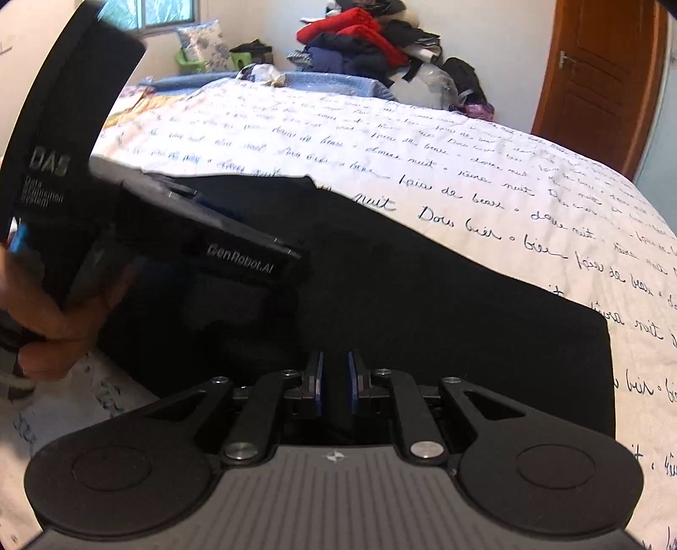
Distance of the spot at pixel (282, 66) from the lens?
229.8cm.
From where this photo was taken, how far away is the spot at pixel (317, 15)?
184.7cm.
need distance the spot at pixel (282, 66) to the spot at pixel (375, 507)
304.8cm.
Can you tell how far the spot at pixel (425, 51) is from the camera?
153.9cm.
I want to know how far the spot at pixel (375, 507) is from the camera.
4.2cm.
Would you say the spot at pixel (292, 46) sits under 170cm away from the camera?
Nope.
